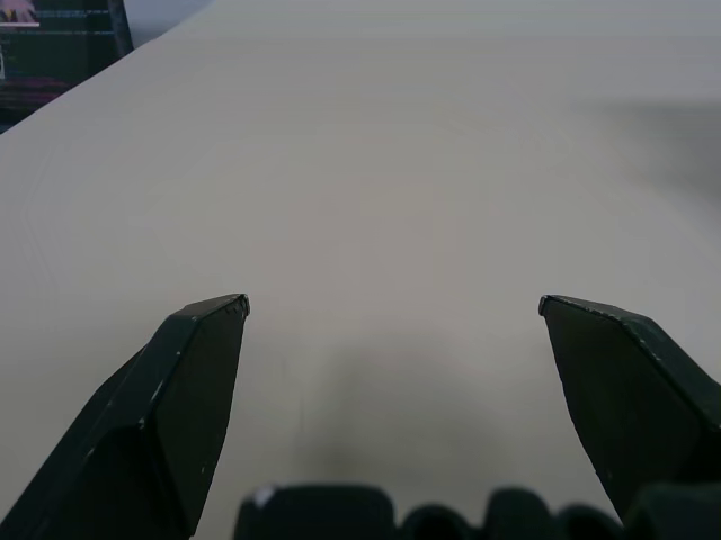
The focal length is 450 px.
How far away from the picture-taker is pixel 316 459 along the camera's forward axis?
4.54 inches

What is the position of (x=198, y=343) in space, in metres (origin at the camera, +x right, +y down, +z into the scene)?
(-0.027, 0.012, 0.073)

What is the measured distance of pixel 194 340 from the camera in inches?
2.81

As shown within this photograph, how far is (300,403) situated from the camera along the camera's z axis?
12.7 centimetres

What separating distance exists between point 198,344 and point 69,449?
2.3cm

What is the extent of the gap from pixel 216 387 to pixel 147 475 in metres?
0.02

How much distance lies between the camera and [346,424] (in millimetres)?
120

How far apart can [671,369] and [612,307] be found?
0.02m

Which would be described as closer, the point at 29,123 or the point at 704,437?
the point at 704,437

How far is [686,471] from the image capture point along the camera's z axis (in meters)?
0.06

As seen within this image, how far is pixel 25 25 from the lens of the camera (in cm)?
78.8

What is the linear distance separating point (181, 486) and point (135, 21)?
0.99 metres

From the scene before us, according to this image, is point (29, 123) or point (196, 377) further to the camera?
point (29, 123)

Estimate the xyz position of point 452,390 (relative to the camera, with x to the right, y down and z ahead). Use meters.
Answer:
(0.024, 0.031, 0.117)

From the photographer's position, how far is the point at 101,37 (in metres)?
0.78

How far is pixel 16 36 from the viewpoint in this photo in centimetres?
80.5

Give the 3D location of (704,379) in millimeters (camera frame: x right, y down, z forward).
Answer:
(50, 16, 63)

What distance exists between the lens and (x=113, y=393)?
0.06 metres
